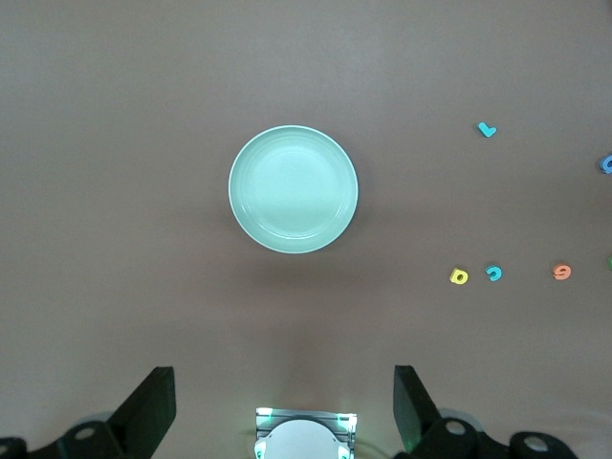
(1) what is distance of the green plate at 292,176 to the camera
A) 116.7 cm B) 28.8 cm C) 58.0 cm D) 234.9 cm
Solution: C) 58.0 cm
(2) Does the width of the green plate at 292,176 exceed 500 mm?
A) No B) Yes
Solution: A) No
